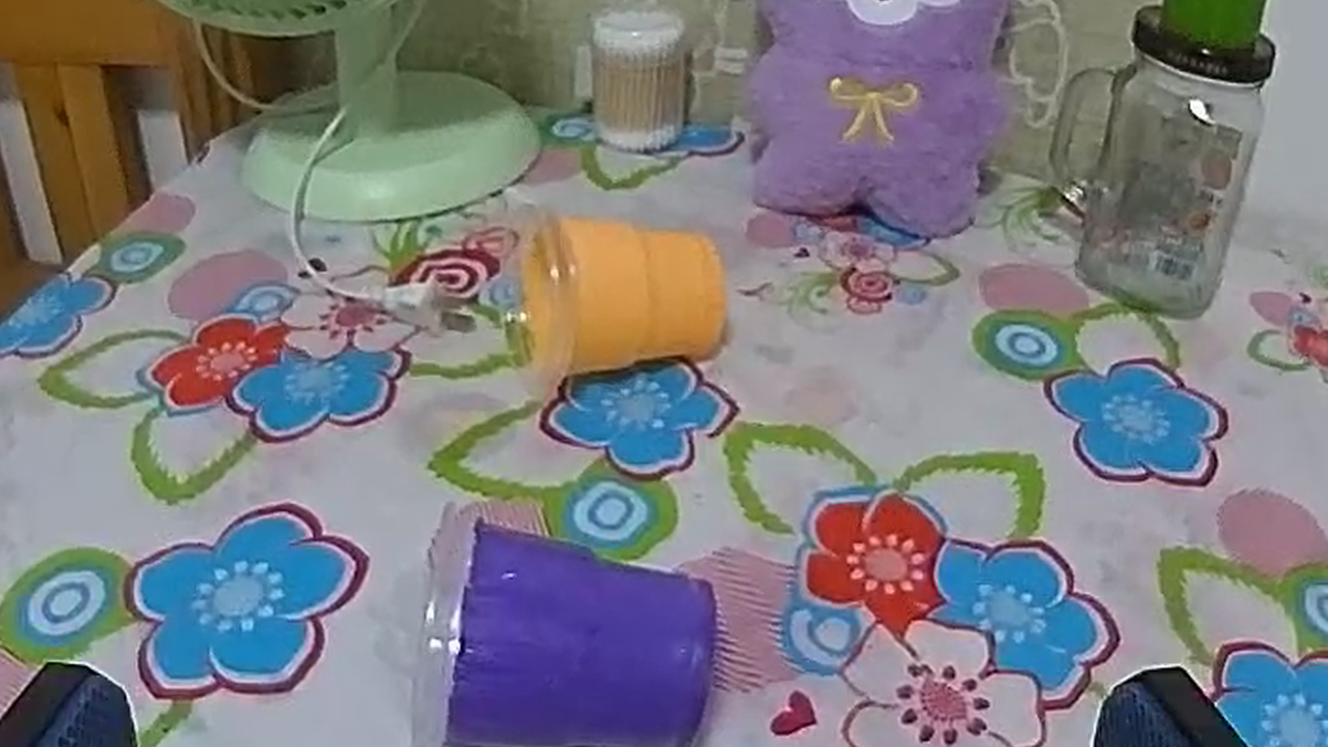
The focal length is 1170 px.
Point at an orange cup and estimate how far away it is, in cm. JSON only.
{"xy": [627, 293], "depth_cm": 46.0}
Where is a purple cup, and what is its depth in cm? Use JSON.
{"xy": [576, 636], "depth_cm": 30.7}
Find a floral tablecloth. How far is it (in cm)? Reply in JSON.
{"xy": [1151, 566], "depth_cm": 39.9}
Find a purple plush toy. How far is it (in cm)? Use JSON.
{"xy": [878, 19], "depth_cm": 55.8}
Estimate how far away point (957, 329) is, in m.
0.529
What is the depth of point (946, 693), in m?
0.352
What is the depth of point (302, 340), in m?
0.522
